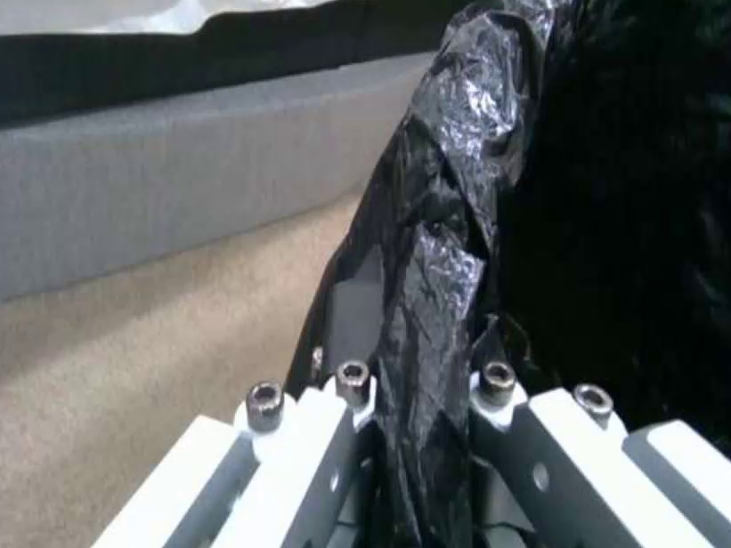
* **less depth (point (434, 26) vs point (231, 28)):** point (231, 28)
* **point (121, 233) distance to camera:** 0.46 metres
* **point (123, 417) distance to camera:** 0.43 metres
